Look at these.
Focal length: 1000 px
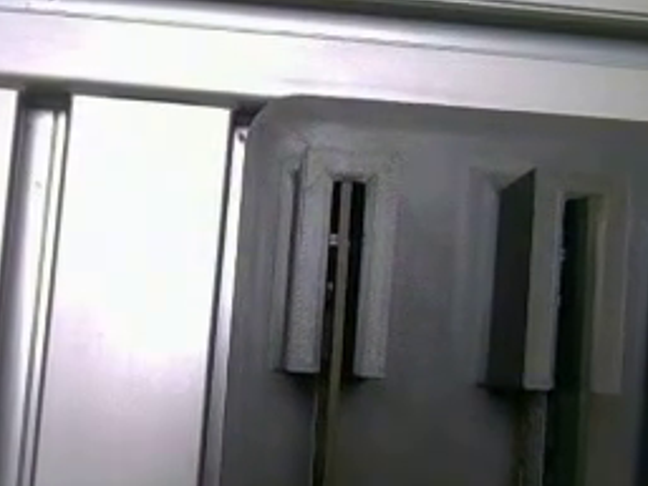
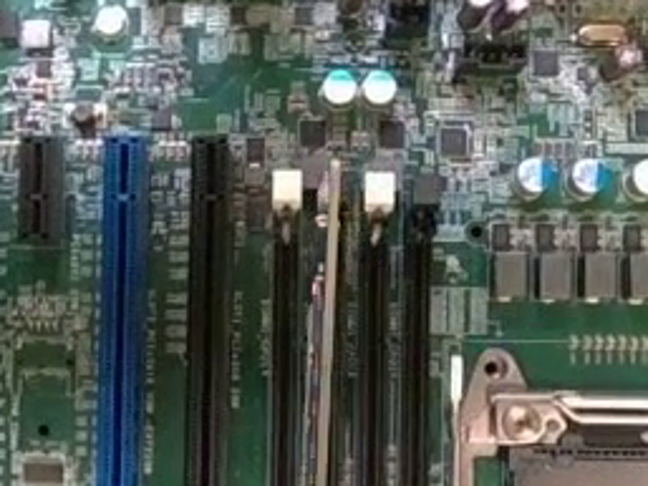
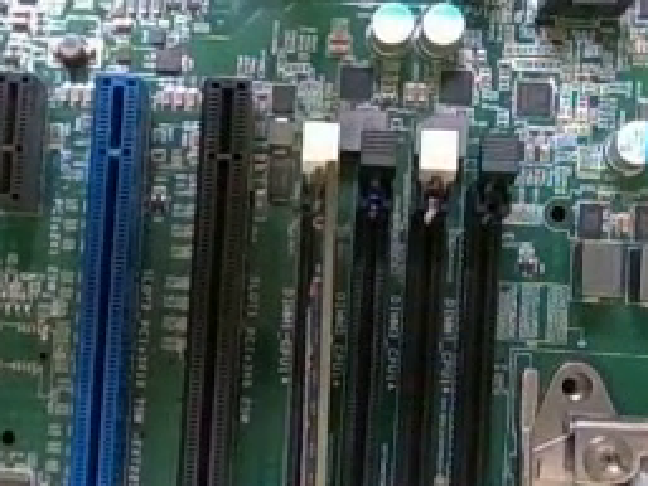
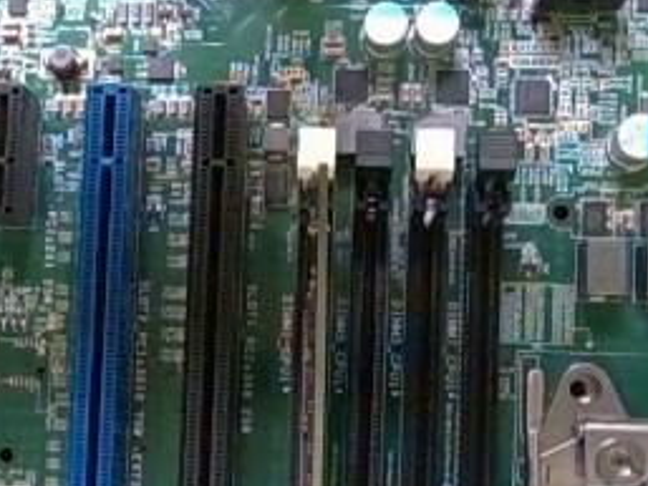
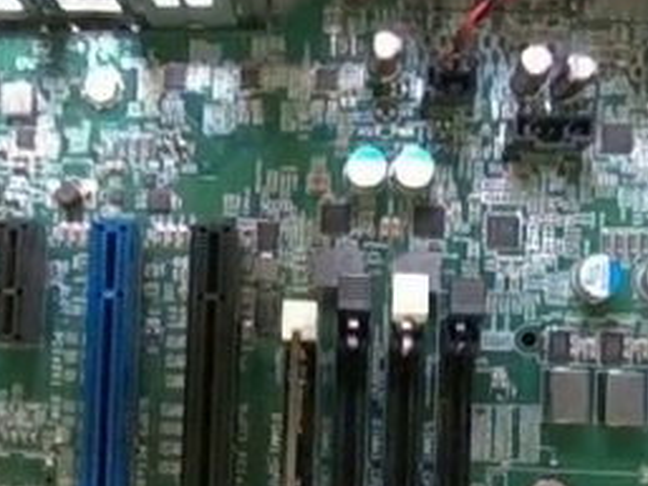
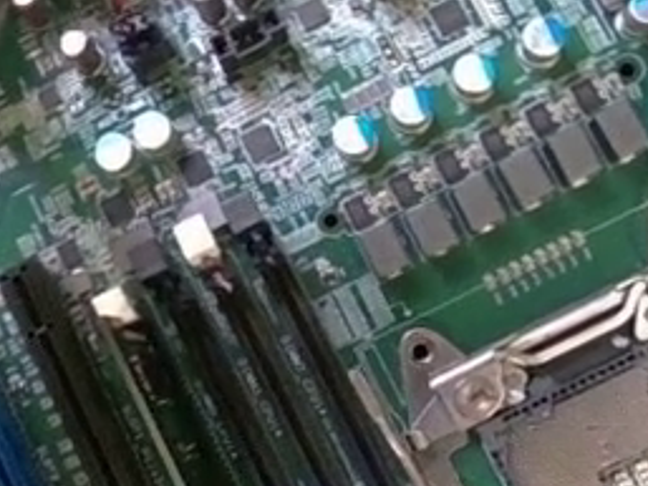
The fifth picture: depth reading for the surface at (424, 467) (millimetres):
196
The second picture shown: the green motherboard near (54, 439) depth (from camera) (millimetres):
230
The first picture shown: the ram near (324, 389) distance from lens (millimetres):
162
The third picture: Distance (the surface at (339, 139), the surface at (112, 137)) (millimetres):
42
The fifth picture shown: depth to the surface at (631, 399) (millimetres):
192
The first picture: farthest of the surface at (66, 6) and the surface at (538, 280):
surface at (66, 6)
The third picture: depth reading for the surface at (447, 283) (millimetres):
188
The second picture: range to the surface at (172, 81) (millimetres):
243
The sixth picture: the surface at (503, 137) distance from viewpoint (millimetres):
207
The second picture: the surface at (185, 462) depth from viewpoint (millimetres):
228
